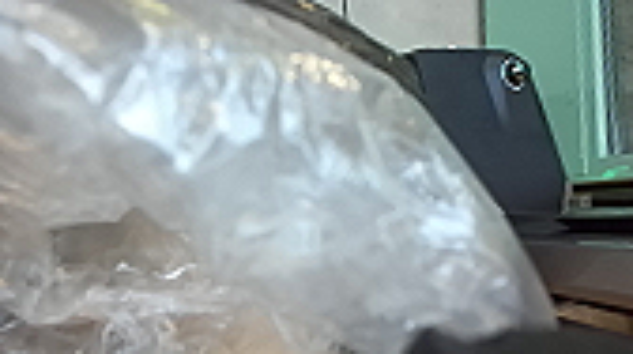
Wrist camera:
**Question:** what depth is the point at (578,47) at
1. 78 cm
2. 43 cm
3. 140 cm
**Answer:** 1.

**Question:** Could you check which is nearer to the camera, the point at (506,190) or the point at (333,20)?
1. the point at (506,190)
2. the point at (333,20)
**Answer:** 2.

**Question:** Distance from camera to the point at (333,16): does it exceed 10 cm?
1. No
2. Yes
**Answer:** 2.

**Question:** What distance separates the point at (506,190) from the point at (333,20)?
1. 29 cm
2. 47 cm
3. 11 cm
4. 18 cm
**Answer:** 2.

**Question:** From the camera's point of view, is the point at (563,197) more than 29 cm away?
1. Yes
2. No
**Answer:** 1.

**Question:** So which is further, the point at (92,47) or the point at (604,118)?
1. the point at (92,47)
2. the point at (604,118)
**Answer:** 2.

